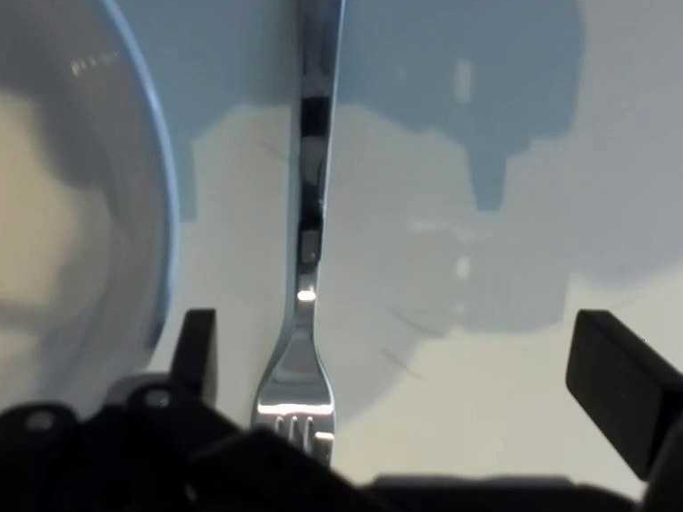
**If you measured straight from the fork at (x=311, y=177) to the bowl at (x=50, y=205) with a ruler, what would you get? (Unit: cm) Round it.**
approx. 8 cm

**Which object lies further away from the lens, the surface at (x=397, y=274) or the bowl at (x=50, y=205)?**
the surface at (x=397, y=274)

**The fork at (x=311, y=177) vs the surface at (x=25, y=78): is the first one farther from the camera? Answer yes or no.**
yes

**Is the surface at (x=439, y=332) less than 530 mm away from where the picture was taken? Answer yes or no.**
yes

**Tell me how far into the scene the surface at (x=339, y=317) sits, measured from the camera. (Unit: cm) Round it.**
approx. 21 cm

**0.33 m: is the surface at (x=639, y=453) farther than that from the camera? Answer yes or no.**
no

